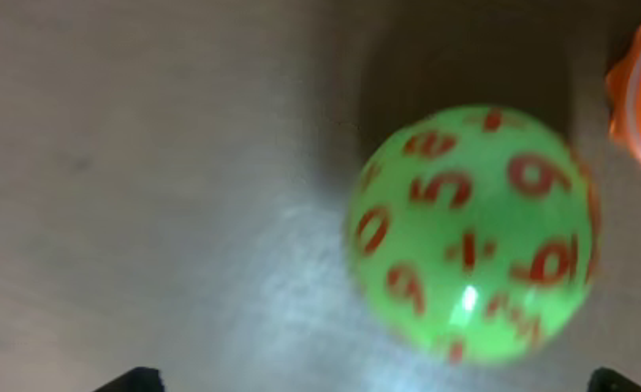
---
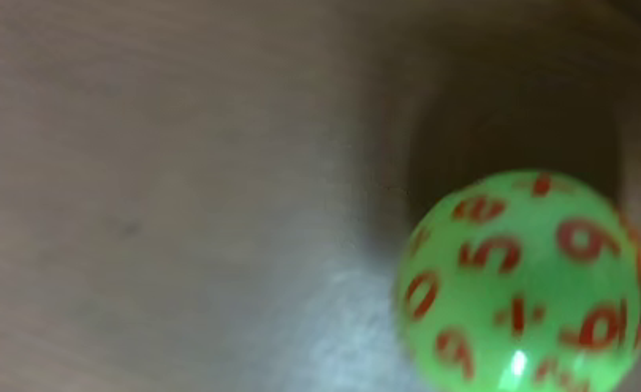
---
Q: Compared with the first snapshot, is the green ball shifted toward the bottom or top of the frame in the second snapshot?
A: bottom
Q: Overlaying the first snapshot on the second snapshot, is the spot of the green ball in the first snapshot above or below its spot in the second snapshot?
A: above
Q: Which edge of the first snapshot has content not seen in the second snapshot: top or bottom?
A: bottom
